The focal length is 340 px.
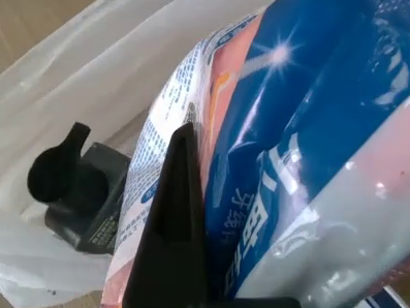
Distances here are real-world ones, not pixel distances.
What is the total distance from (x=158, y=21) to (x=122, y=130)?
10.5 cm

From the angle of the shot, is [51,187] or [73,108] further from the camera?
[73,108]

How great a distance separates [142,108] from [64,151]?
0.435 ft

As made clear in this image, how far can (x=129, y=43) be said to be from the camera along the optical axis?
0.266m

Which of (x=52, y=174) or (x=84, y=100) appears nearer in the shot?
(x=52, y=174)

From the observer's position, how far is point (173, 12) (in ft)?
0.865

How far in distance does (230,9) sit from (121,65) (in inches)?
3.91

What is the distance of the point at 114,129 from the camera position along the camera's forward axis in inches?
12.26

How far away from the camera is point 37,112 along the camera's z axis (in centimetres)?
27.4

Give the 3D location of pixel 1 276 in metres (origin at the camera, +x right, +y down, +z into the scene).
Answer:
(-0.133, 0.081, 0.209)

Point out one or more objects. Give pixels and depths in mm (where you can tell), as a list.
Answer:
- dark bottle (78, 188): 193 mm
- packet (332, 169)

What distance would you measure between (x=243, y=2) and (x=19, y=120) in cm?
20.7

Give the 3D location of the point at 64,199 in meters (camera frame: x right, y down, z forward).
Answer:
(-0.082, 0.027, 0.190)

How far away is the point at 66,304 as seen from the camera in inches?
10.70

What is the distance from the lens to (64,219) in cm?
19.7

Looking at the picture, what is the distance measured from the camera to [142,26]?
0.262 meters

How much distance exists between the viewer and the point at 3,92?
26.6 cm
